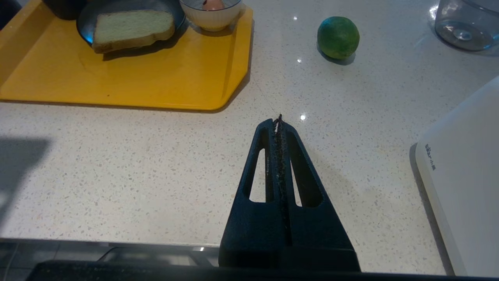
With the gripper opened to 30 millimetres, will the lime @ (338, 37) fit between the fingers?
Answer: no
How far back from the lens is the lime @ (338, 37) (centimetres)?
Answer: 41.3 centimetres
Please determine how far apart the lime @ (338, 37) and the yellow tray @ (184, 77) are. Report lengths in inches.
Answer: 10.4 inches
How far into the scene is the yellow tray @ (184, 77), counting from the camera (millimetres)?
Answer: 422 millimetres
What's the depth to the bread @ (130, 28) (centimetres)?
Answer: 43.4 centimetres
